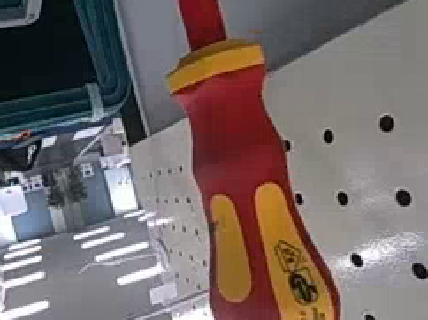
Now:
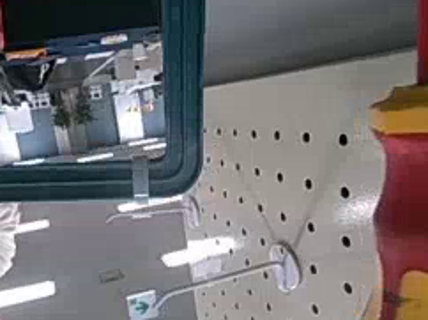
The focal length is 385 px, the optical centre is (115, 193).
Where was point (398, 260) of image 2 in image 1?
[204, 191]
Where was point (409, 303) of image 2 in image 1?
[218, 225]
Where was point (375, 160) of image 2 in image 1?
hidden
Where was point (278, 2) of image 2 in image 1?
hidden
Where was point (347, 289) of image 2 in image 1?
hidden
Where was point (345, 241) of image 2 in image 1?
hidden
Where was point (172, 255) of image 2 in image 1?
out of view
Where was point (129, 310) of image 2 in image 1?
out of view
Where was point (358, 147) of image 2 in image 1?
hidden
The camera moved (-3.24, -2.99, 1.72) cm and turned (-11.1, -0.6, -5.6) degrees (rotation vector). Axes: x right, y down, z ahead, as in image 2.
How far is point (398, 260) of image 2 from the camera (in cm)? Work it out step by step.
Same point in image 1: (204, 191)
Lens distortion: small
Corrected for the turn = (204, 191) rotated by (11.1, 0.6, 5.6) degrees = (213, 125)
Shift in x = 213 - 398 = -185 px
Pixels from centre = 213 - 115 = 98 px
Depth = (focal length * move right - pixels from centre * move ahead) / shift = (385 * (-3.24) - 98 * 1.72) / (-185) = (-1247.4 - 168.56) / (-185) = -1415.96 / (-185) = 7.7 cm
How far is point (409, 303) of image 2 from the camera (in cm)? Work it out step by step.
Same point in image 1: (218, 225)
Lens distortion: small
Corrected for the turn = (218, 225) rotated by (11.1, 0.6, 5.6) degrees = (222, 160)
Shift in x = 222 - 409 = -187 px
Pixels from centre = 222 - 115 = 107 px
Depth = (focal length * move right - pixels from centre * move ahead) / shift = (385 * (-3.24) - 107 * 1.72) / (-187) = (-1247.4 - 184.04) / (-187) = -1431.44 / (-187) = 7.7 cm
